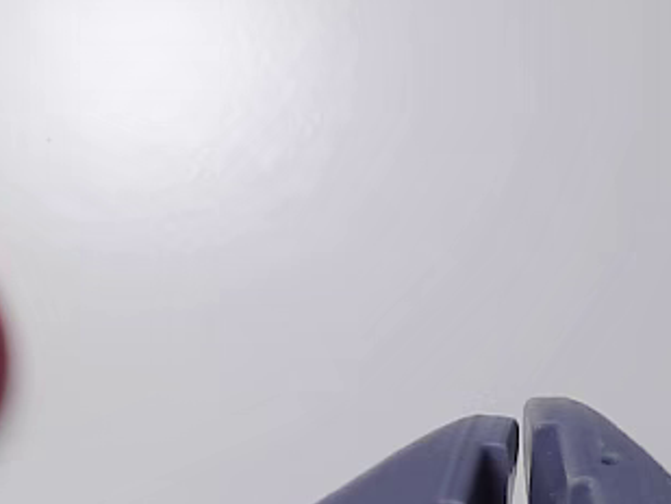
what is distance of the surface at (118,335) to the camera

Its depth is about 0.313 metres.

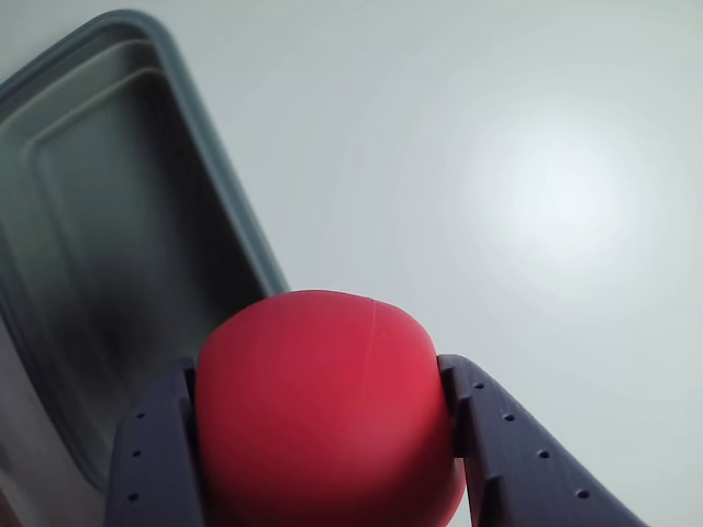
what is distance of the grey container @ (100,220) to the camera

Its depth is about 0.264 metres.

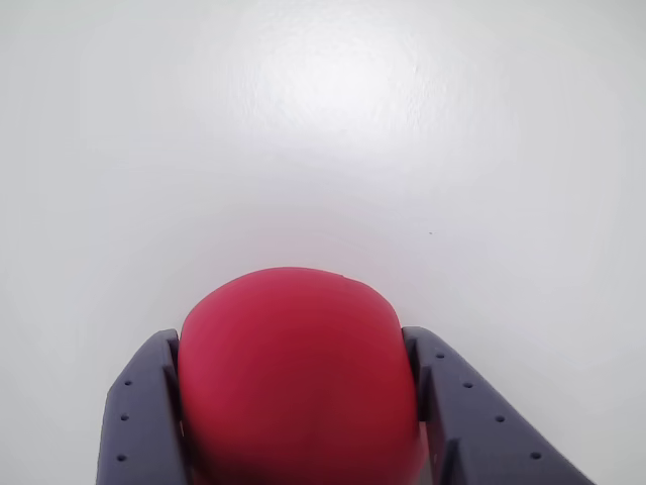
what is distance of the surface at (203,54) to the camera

Its depth is about 0.160 metres.

